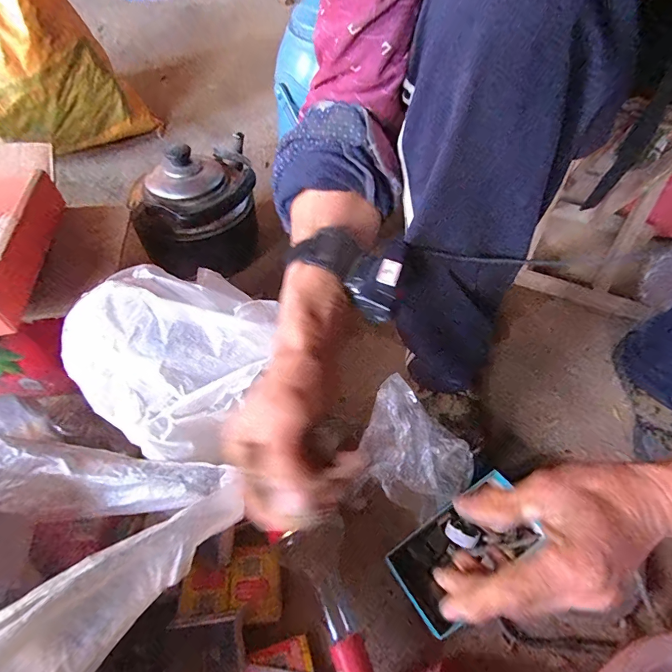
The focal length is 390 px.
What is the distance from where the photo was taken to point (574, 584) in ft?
0.770

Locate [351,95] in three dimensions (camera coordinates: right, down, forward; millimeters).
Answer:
(12, -183, 300)

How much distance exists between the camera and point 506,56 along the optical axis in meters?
0.224

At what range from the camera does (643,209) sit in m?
0.642

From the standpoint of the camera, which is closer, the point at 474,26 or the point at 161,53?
the point at 474,26

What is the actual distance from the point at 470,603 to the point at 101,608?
0.806 feet

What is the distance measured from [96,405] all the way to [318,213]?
0.279 meters

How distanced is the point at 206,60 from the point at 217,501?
1362mm

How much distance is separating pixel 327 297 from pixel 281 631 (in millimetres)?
376

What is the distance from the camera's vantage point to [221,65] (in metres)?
1.179

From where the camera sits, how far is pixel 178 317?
363mm

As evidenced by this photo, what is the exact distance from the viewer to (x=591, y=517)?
0.247 meters

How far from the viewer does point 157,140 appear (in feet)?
3.138

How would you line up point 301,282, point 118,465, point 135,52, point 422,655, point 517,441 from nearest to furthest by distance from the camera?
point 301,282
point 118,465
point 422,655
point 517,441
point 135,52

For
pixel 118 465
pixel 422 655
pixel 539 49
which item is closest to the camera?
pixel 539 49

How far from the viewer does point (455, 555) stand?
0.325 m

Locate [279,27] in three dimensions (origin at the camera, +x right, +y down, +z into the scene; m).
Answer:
(-0.200, -1.081, 1.378)

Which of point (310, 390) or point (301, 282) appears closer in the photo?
point (310, 390)

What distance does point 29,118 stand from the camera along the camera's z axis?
0.765 metres

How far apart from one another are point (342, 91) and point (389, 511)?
17.61 inches

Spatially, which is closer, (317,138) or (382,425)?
(317,138)

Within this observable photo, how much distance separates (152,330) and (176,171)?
352mm

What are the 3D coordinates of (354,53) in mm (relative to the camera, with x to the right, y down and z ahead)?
(12, -193, 271)
